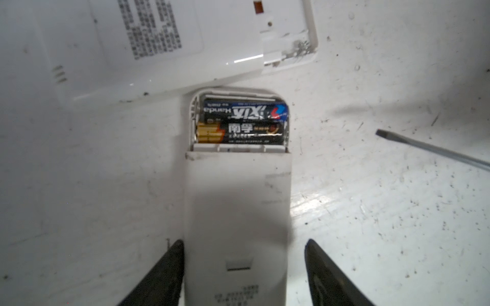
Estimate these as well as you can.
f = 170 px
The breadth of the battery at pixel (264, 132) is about 0.4in.
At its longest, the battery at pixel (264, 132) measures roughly 1.7in.
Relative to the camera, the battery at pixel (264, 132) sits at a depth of 3.4in.
